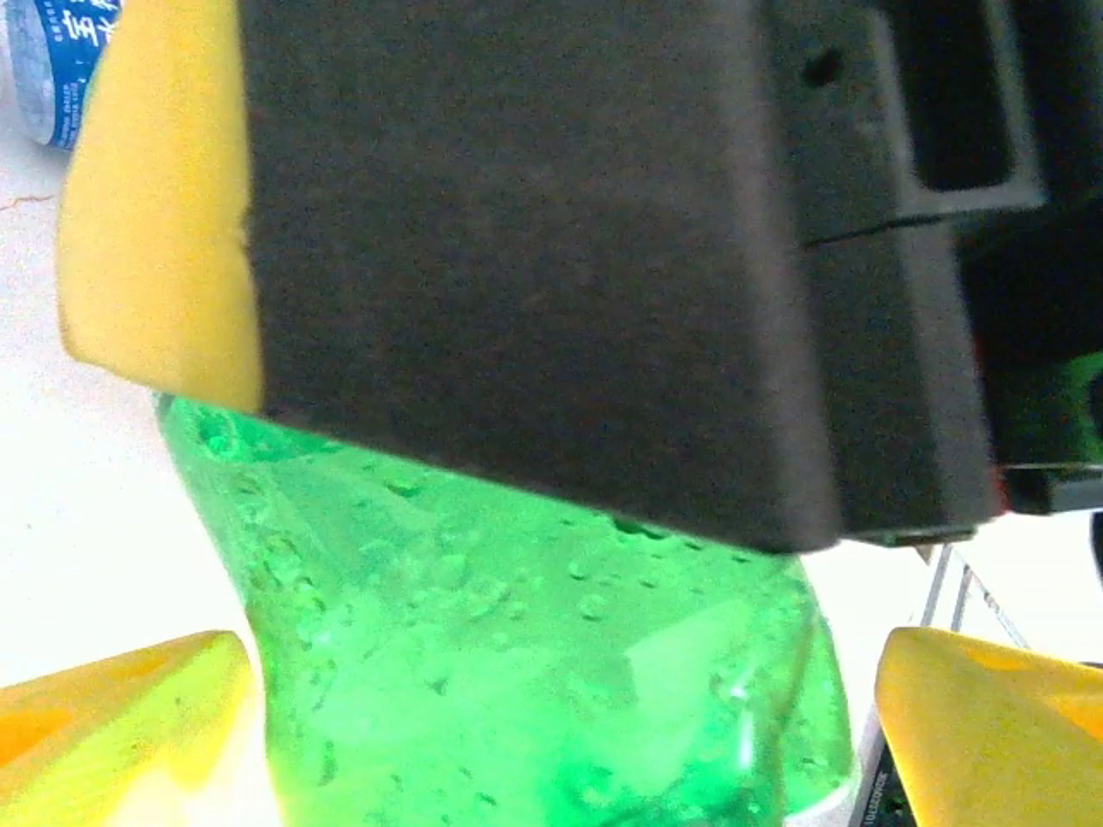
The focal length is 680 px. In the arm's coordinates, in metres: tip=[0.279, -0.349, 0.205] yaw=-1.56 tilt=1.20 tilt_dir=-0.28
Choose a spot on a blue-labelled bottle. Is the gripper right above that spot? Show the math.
Blue-labelled bottle: at (61, 71)
Spot straight below the gripper: (563, 664)
Gap right in the image ≈ -0.136 m
Gap up in the image ≈ 0.221 m
Image right, in the arm's axes = (cos(yaw), sin(yaw)) = (cos(-1.56), sin(-1.56)) = (0.011, -1.000)
Image up, in the arm's axes = (-sin(yaw), cos(yaw)) = (1.000, 0.011)
Move = gap right * image right + gap up * image up = -0.136 * (0.011, -1.000) + 0.221 * (1.000, 0.011) = (0.220, 0.138) m
New position = tip + move = (0.279, -0.349) + (0.220, 0.138) = (0.499, -0.211) m
Distance to move = sqrt(0.220^2 + 0.138^2) = 0.260 m
Lined up (within 0.02 m)? 0.260 >= 0.02, so no
